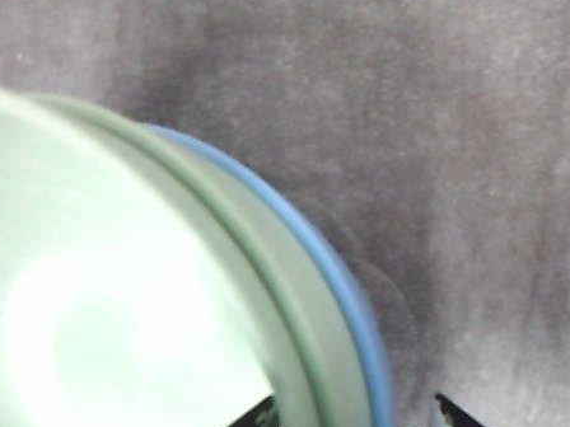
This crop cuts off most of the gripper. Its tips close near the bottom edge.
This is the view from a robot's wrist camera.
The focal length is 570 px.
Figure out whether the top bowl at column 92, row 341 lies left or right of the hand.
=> Left for the top bowl at column 92, row 341.
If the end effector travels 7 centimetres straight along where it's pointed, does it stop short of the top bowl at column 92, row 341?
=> no
